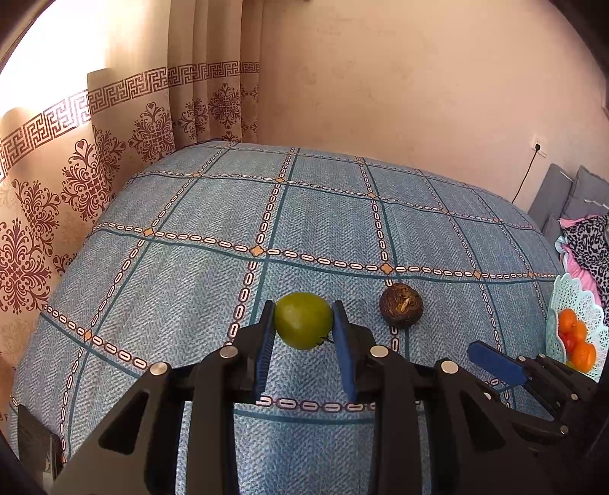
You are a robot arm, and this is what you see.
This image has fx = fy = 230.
Input: Tell me how far it is between the blue checked bedspread at [267, 213] and the green fruit at [303, 320].
Output: Roughly 17.0 centimeters in a straight line.
Input: Is the spot at pixel [121, 213] less than 40 centimeters from the camera?
Output: Yes
Input: From this vantage point, how far off is the blue checked bedspread at [267, 213]?
Output: About 25.3 centimeters from the camera.
Input: What's the extra depth of the spot at pixel [473, 344] beyond the green fruit at [303, 320]?
Output: Looks like 3.2 centimeters.
Input: How far off is the spot at pixel [354, 262] from whoever took this picture?
Output: Somewhere near 22.3 centimeters.
Input: Okay, the spot at pixel [318, 384] versus the spot at pixel [251, 327]: which one's closer to the camera?
Output: Going with the spot at pixel [251, 327].
Input: Compute the depth of the spot at pixel [166, 182] in camera coordinates.
Output: Roughly 28.6 centimeters.
Input: What's the range from the camera to the spot at pixel [490, 165]?
Output: Looks like 87.7 centimeters.
